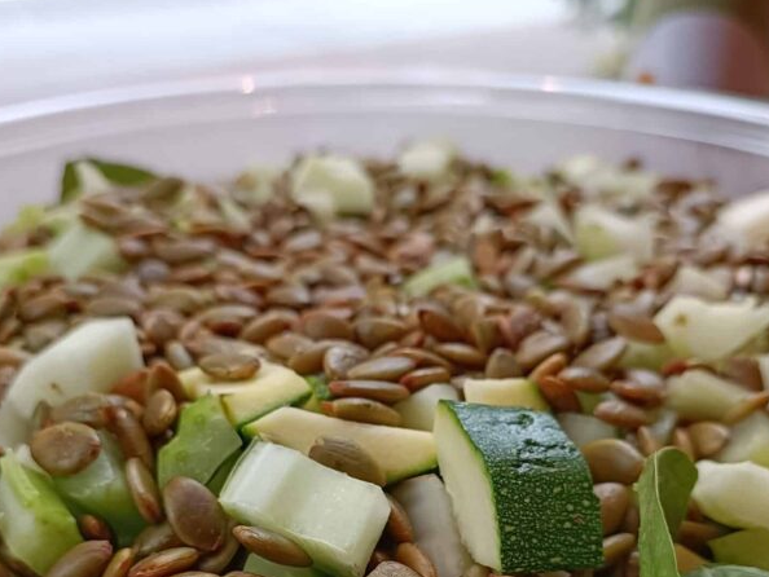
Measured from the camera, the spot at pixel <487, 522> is 19.8 centimeters away.
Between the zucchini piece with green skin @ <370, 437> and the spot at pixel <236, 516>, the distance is 2.2 centimeters.
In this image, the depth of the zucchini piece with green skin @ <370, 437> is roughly 21.5 centimeters.
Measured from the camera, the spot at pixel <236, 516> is 20.4 centimeters away.
